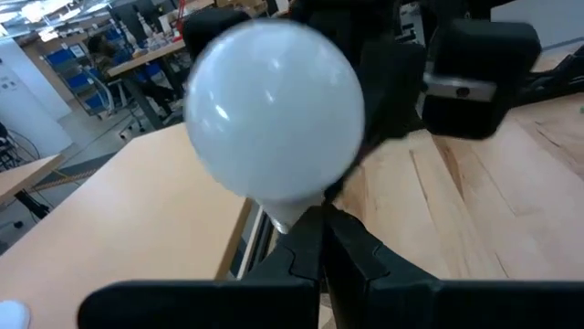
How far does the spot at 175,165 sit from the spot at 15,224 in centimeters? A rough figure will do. 289 cm
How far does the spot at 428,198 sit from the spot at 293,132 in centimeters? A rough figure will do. 40 cm
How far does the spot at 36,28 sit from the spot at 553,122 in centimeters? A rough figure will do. 638 cm
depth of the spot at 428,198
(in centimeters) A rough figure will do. 43 cm
